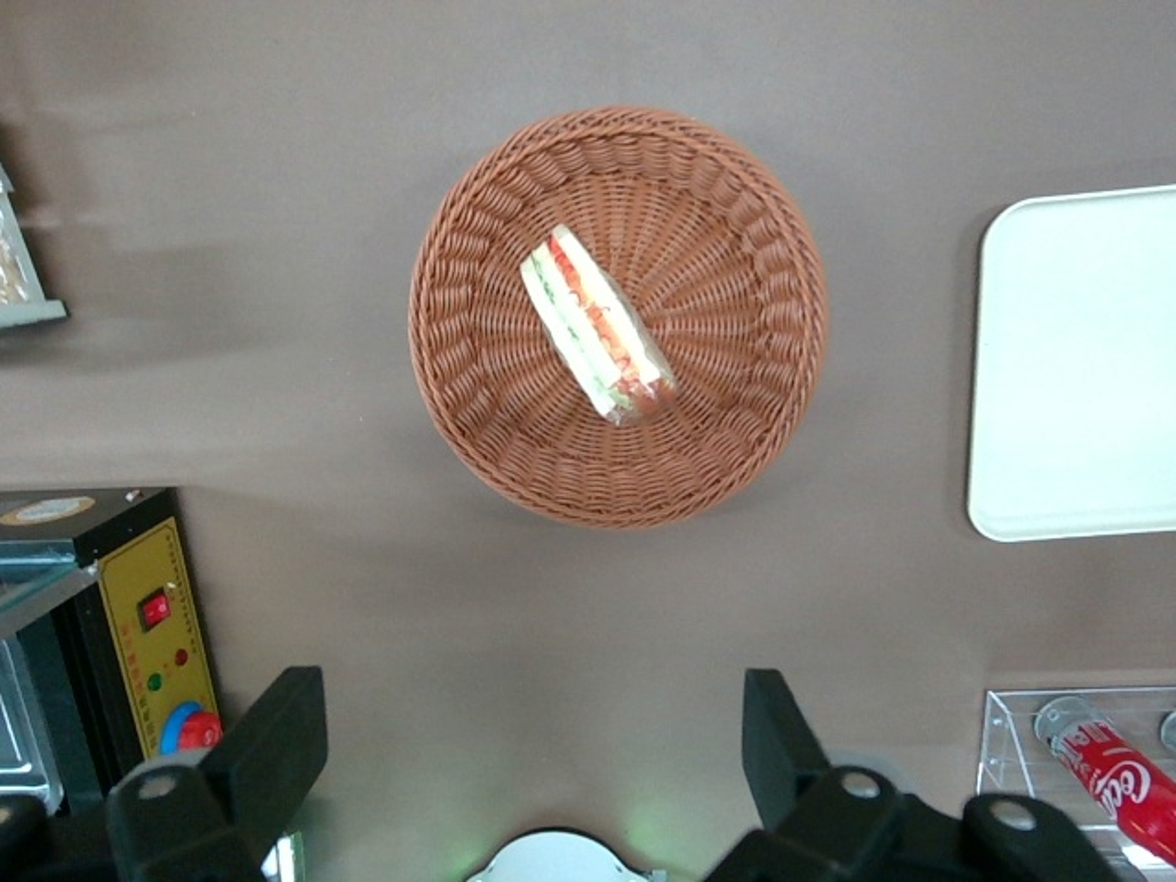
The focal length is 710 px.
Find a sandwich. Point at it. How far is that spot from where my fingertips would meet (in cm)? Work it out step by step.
Where the fingertips would meet: pixel (540, 678), depth ≈ 16.3 cm
Sandwich: pixel (596, 327), depth ≈ 45.9 cm
Forward = object depth - fingertip depth = 45.9 - 16.3 = 29.6 cm
Right of the fingertips ≈ 1.4 cm
Down from the fingertips ≈ -13.1 cm
Total distance = √(forward² + right² + down²) = √(29.6² + 1.4² + (-13.1)²) = 32.4 cm
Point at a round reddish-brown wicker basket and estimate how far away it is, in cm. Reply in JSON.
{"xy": [478, 407], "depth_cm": 55.3}
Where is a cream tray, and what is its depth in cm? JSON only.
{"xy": [1075, 368], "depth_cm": 54.7}
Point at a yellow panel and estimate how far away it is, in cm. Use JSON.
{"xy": [157, 625], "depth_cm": 57.6}
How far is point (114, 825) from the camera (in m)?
0.096
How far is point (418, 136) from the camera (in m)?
0.524
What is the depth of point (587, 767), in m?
0.667
